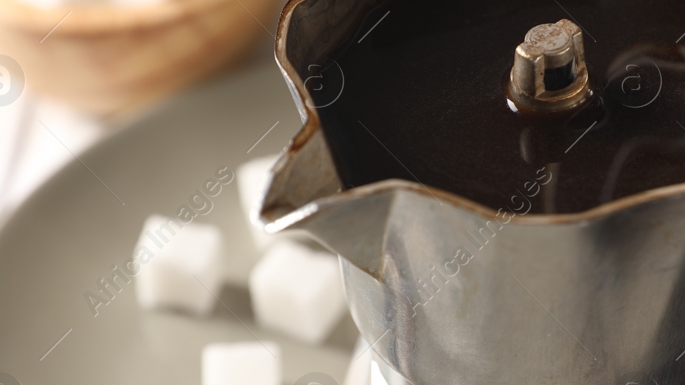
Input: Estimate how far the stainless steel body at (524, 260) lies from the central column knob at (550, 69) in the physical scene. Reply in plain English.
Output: Estimated: 3.4 cm.
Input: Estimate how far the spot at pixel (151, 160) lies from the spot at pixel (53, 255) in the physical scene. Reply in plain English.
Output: Estimated: 3.6 cm.
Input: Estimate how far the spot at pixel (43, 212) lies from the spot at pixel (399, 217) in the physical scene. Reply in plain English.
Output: Estimated: 16.9 cm.
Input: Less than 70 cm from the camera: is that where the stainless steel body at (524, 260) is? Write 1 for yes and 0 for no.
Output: 1
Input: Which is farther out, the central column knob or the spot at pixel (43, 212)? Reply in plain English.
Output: My answer is the spot at pixel (43, 212).
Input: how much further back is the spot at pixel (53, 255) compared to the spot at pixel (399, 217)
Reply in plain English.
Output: About 14.0 cm.
